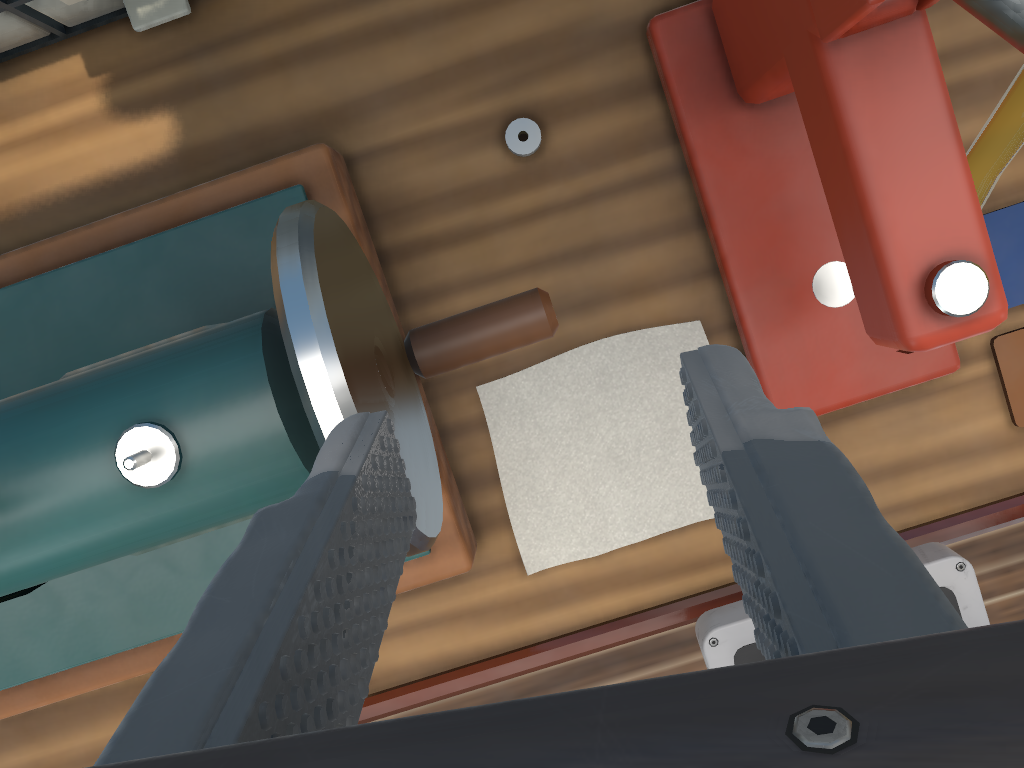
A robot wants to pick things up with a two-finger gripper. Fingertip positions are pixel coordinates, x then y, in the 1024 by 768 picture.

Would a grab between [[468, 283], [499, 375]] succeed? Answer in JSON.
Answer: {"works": true}

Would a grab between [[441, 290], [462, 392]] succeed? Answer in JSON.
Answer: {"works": true}

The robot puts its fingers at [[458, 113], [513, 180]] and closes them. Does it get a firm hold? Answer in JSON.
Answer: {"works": false, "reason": "misses"}

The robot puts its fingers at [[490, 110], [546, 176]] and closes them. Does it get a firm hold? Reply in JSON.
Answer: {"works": true}

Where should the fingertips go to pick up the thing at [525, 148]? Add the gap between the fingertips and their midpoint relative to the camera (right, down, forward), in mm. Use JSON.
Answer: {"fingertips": [[490, 144], [556, 133]], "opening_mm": 42, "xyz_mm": [7, -152, 593]}

